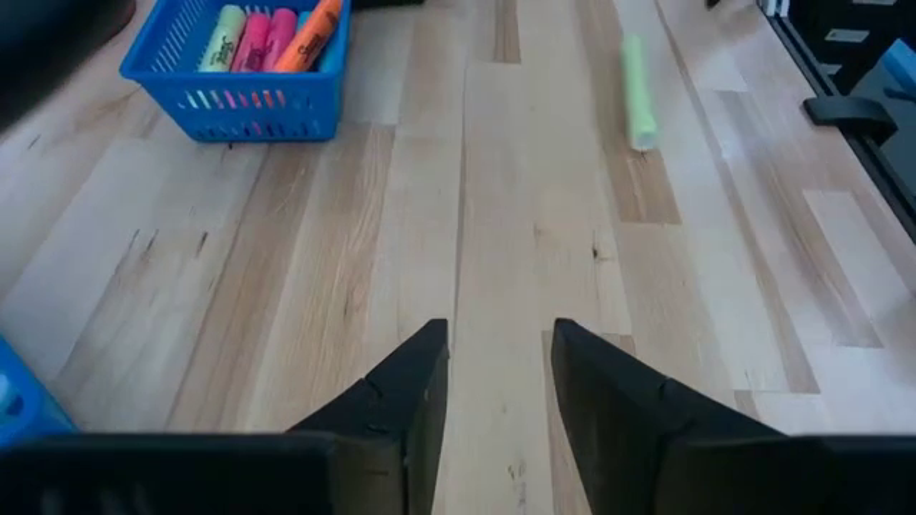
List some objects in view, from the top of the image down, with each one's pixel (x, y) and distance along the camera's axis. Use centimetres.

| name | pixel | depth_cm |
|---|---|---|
| pink marker | [281, 35] | 32.2 |
| orange marker | [307, 45] | 29.4 |
| blue plastic basket | [165, 56] | 27.4 |
| pink marker | [249, 56] | 30.8 |
| green marker | [641, 125] | 31.1 |
| blue plastic container | [29, 411] | 14.1 |

